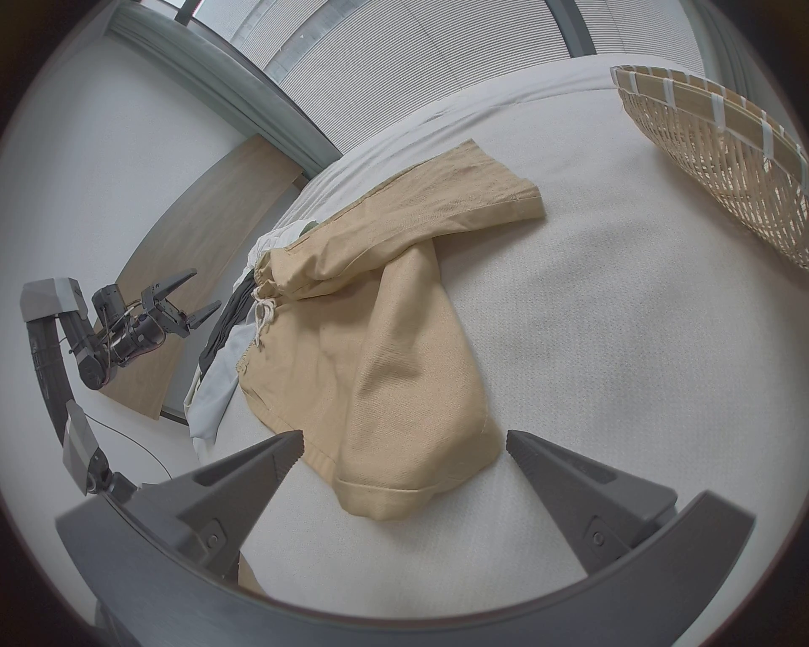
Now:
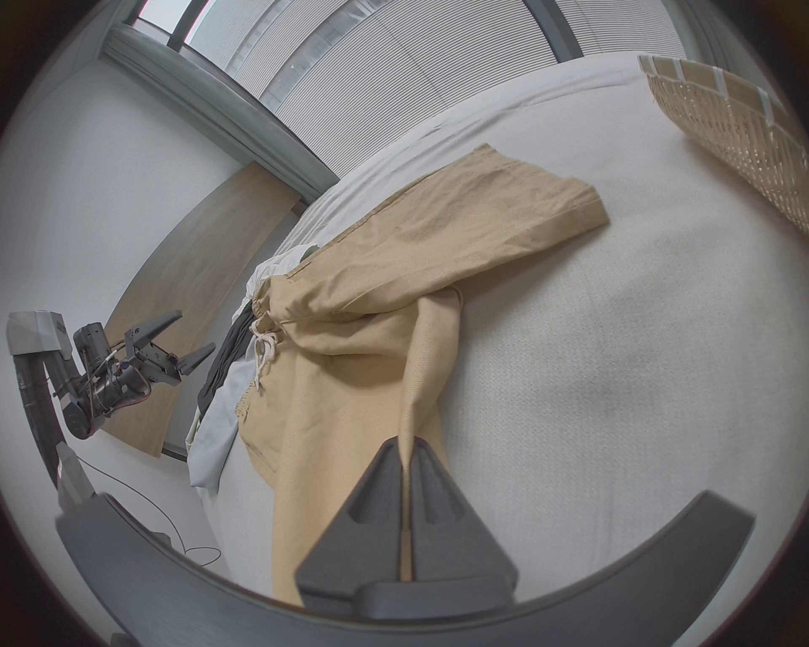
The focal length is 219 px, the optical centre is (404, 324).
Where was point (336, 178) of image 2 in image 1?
[338, 154]
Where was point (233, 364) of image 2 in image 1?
[234, 327]
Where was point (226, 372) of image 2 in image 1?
[227, 335]
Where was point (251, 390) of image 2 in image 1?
[251, 348]
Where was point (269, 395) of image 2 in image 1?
[268, 350]
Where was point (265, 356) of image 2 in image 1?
[264, 318]
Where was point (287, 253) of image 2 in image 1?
[288, 227]
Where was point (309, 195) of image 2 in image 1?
[311, 169]
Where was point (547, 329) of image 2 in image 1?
[477, 298]
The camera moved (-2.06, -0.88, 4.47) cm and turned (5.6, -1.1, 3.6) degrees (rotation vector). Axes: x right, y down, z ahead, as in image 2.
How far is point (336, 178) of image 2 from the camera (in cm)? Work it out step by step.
Match in image 1: (338, 154)
Lens distortion: too large to triangulate
Depth by eye ≈ 107.9 cm
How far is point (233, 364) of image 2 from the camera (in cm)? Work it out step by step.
Match in image 1: (234, 327)
Lens distortion: too large to triangulate
Depth by eye ≈ 36.8 cm
